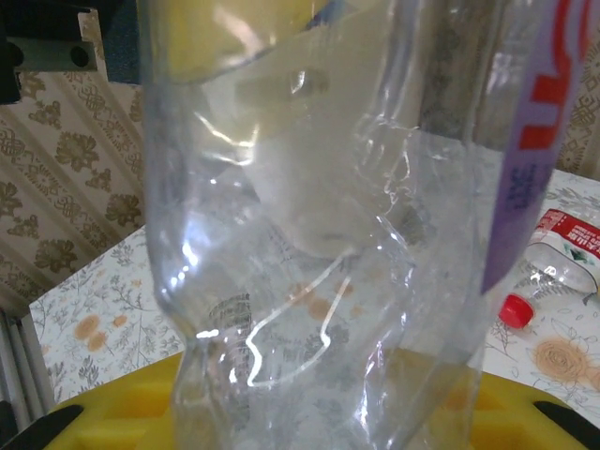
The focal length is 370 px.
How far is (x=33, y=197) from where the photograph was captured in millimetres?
605

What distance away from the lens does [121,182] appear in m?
0.694

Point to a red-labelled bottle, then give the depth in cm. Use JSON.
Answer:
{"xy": [563, 248], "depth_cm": 38.2}

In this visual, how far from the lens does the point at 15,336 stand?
585mm

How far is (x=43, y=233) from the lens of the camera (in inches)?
25.06

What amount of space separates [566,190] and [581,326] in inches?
8.22

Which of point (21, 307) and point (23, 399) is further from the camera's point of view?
point (21, 307)

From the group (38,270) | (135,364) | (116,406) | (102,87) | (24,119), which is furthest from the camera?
(38,270)

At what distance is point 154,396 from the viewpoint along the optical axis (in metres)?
0.071

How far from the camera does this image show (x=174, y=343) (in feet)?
1.576

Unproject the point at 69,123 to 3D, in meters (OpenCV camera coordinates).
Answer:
(-0.386, -0.168, 0.600)

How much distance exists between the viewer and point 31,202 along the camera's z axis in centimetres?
60.5

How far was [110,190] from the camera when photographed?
0.685 meters

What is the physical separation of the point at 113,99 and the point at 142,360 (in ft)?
1.443

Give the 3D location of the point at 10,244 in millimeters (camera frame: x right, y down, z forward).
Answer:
(-491, 33, 609)

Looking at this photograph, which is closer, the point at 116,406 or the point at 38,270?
the point at 116,406

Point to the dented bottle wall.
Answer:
[309, 233]

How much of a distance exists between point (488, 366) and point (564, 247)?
0.490ft

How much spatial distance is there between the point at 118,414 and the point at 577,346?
43.0 cm
